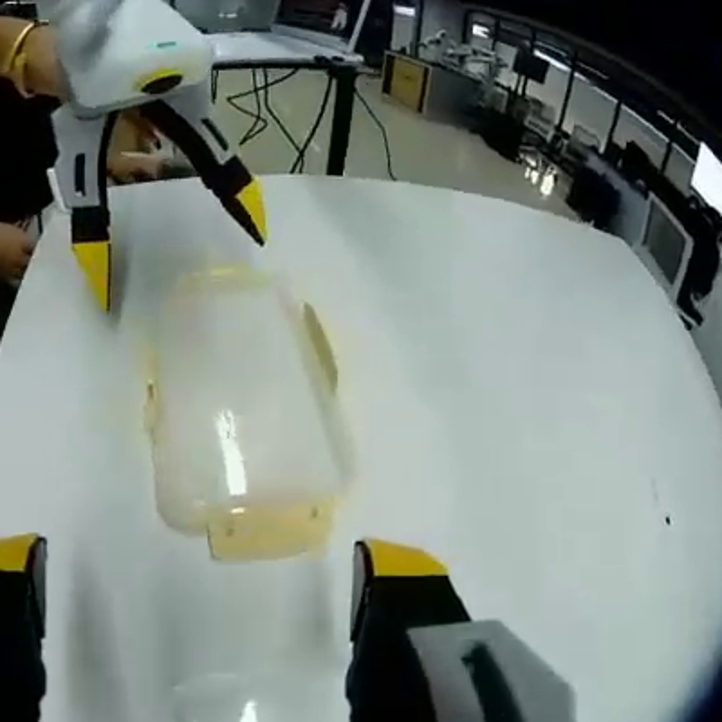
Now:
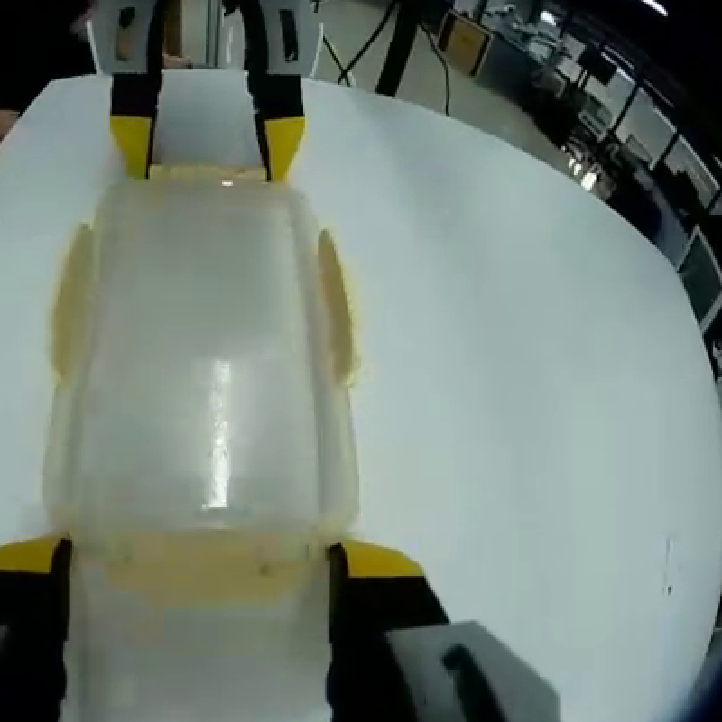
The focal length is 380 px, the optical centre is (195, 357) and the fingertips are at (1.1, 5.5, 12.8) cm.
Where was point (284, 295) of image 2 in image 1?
[287, 358]
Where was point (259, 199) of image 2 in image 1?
[243, 286]
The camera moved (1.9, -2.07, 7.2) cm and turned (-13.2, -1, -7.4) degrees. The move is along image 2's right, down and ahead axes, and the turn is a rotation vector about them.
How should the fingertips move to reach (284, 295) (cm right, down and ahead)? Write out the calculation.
Match in image 1: (287, 358)
Lens distortion: too large to triangulate
Depth ~ 15.5 cm
Right of the camera = (x - centre x) * depth / focal length = (284 - 195) * 15.5 / 380 = 3.6 cm
Down from the camera = (y - centre y) * depth / focal length = (295 - 357) * 15.5 / 380 = -2.5 cm
From the fingertips = (right, down, depth) - fingertips = (3.6, -2.5, 15.5) - (1.1, 5.5, 12.8) = (2.5, -8.0, 2.7) cm
Between the fingers? no
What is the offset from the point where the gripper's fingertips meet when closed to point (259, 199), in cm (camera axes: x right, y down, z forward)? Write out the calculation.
Match in image 1: (243, 286)
Lens distortion: too large to triangulate
Depth ~ 18.1 cm
Right of the camera ~ 3.3 cm
Down from the camera ~ -8.1 cm
From the fingertips = (right, down, depth) - fingertips = (3.3, -8.1, 18.1) - (1.1, 5.5, 12.8) = (2.2, -13.6, 5.3) cm
Between the fingers? no
